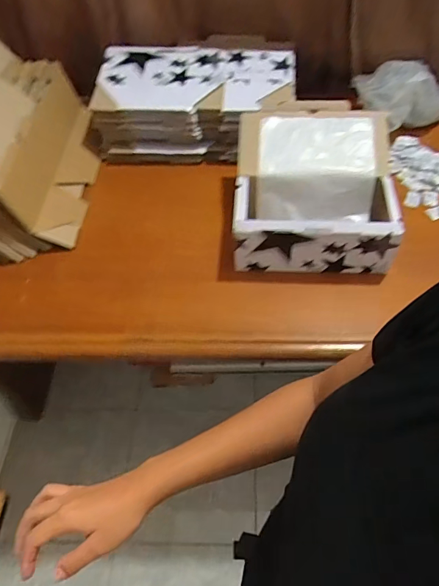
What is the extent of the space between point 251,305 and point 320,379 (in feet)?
1.053

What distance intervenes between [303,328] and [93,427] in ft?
3.159

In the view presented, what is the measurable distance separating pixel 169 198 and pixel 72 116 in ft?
1.019

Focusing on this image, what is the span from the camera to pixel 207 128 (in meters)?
0.948

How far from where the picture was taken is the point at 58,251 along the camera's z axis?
855mm

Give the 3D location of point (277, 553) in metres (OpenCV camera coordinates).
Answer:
(0.060, 0.273, 0.430)

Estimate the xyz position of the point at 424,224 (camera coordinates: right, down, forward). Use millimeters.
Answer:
(418, -140, 864)

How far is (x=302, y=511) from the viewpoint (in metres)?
0.445

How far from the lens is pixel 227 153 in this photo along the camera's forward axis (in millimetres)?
993

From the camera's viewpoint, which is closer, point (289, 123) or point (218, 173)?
point (289, 123)

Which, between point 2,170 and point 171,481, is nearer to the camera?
point 171,481

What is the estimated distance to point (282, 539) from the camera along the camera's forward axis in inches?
17.17

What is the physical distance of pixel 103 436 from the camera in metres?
1.396

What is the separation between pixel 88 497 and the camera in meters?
0.400

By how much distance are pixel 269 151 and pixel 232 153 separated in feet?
0.601

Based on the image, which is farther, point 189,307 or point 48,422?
point 48,422

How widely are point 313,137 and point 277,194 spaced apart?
13.4 centimetres

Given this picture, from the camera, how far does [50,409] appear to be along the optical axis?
138.2 centimetres

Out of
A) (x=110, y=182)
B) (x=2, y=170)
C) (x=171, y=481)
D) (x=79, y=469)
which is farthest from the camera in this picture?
(x=79, y=469)

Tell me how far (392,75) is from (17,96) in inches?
31.52

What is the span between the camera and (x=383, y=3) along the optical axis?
3.000ft

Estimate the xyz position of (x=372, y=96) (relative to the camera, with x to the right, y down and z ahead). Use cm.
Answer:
(34.2, -43.8, 96.2)

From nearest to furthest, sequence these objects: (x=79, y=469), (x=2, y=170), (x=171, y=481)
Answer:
(x=171, y=481) < (x=2, y=170) < (x=79, y=469)
